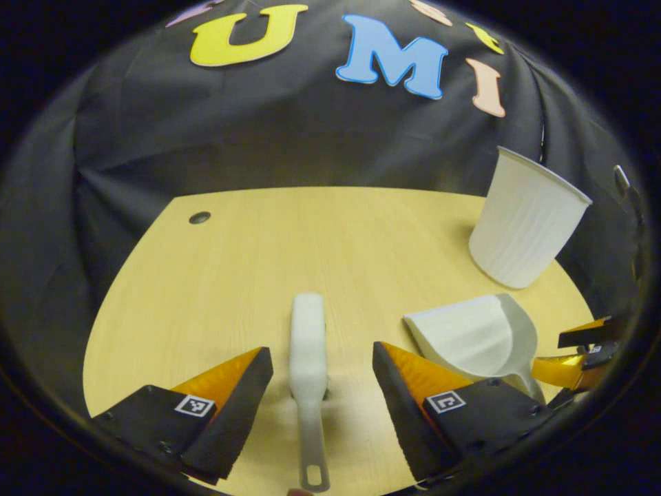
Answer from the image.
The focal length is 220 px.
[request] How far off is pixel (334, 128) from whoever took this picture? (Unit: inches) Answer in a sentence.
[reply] Seen from the camera, pixel (334, 128) lies at a depth of 14.1 inches.
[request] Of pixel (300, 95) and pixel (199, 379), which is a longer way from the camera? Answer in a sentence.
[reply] Between pixel (300, 95) and pixel (199, 379), the one lying at greater depth is pixel (300, 95).
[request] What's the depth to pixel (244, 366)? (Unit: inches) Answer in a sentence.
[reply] The camera depth at pixel (244, 366) is 3.7 inches.
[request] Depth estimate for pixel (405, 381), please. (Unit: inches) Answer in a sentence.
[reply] Looking through the camera, pixel (405, 381) is about 3.2 inches away.
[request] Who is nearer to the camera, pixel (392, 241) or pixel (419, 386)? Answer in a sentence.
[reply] Between pixel (392, 241) and pixel (419, 386), the one that comes first in depth is pixel (419, 386).
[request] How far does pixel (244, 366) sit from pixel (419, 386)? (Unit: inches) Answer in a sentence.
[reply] Pixel (419, 386) and pixel (244, 366) sit about 3.5 inches from each other.
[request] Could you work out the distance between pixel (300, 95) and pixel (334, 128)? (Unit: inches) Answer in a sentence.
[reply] Pixel (334, 128) lies at a distance from pixel (300, 95) of about 3.9 inches.
